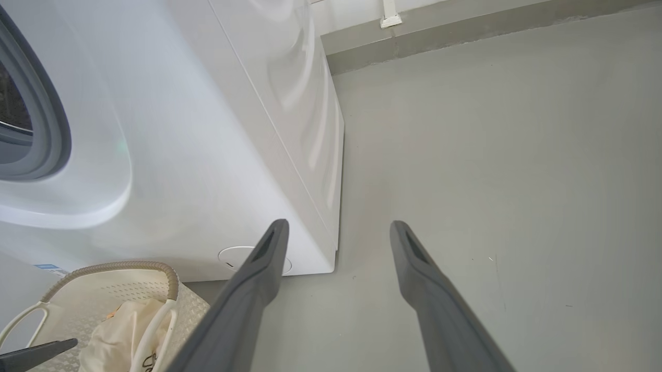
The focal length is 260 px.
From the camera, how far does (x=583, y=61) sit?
21.45 inches

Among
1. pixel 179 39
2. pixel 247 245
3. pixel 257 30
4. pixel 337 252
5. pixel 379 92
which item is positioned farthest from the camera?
pixel 379 92

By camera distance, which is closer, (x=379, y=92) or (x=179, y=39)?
(x=179, y=39)

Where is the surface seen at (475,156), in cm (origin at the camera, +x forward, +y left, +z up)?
(46.8, -26.5, 5.4)

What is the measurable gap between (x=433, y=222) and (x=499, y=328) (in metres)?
0.16

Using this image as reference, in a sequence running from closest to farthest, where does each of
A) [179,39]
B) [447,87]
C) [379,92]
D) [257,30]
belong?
[179,39]
[257,30]
[447,87]
[379,92]

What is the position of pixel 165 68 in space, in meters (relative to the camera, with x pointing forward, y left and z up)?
(0.158, 0.104, 0.074)

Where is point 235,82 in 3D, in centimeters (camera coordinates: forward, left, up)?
(19.5, 7.3, 7.9)

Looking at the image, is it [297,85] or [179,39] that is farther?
[297,85]

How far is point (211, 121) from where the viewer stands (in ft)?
0.61

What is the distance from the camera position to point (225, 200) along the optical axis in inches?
10.07

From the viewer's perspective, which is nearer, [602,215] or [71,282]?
[602,215]

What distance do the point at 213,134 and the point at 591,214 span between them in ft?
1.56

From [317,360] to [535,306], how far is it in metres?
0.27

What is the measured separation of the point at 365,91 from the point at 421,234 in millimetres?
489

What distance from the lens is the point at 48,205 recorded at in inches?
12.39

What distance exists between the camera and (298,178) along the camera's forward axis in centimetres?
29.4

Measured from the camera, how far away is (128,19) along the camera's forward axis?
0.14m

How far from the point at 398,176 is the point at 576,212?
266 mm

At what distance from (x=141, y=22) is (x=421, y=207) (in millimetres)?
411

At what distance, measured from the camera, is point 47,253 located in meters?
0.39

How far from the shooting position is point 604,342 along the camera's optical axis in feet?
0.82

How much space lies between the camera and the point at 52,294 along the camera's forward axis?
0.38 meters
